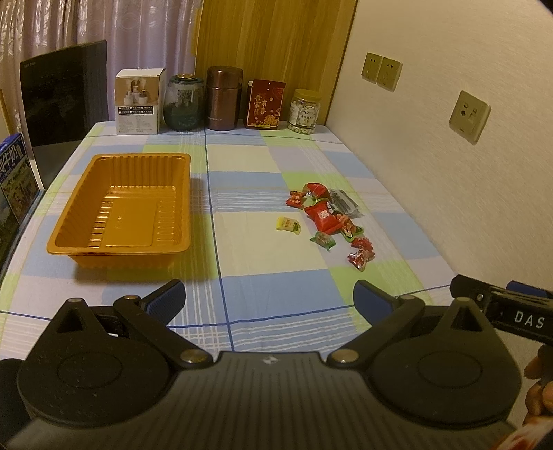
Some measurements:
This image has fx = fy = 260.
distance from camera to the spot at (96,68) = 716 mm
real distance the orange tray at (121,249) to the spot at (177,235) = 99 mm
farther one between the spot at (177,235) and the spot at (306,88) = the spot at (306,88)
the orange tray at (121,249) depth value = 287 mm
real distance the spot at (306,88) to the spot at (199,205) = 626 mm
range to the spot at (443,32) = 374 mm
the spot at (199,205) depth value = 486 mm
